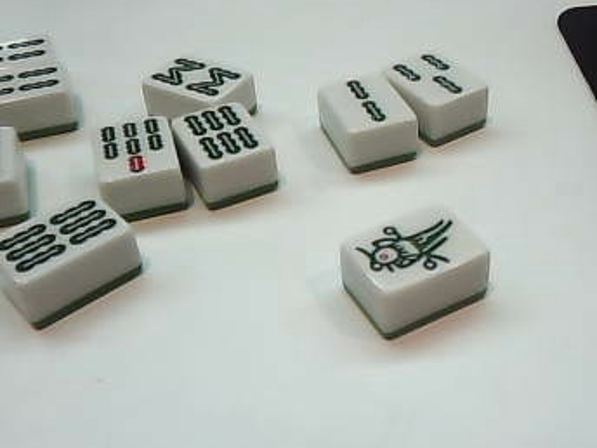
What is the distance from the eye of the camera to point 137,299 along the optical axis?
0.960 ft

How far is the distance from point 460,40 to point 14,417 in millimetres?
295

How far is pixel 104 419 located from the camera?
0.829 ft

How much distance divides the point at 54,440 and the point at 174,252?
87mm

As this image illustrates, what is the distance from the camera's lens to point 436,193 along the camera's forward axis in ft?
1.069

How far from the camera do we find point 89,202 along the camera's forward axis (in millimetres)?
304

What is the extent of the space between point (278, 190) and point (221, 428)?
12.0 centimetres

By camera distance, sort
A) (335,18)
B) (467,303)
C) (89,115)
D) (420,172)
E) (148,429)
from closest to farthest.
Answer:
(148,429)
(467,303)
(420,172)
(89,115)
(335,18)

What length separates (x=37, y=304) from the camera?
279 mm

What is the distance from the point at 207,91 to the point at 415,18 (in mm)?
154

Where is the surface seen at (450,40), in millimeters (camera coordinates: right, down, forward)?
(84, -101, 428)

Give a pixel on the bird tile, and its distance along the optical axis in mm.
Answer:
[417, 273], 259 mm

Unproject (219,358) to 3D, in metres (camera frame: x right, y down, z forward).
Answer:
(-0.026, 0.045, 0.267)

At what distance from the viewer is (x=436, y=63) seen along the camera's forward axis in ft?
1.201

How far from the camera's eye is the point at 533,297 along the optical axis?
0.905 ft

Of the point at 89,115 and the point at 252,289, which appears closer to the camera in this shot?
the point at 252,289

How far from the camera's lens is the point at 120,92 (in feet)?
1.343

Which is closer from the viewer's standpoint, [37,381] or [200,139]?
[37,381]
